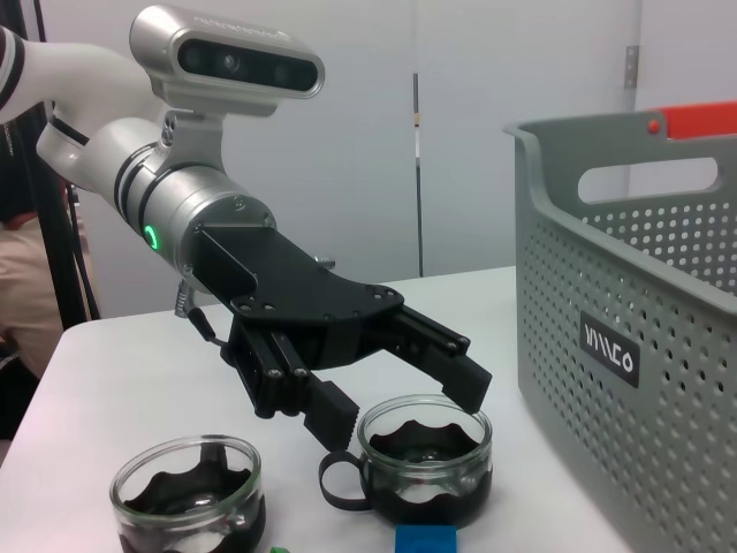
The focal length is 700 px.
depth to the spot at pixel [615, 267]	330 millimetres
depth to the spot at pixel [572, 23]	790 millimetres
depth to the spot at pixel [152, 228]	379 millimetres
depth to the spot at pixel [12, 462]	473 millimetres
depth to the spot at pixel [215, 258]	350 millimetres
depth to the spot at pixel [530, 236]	433 millimetres
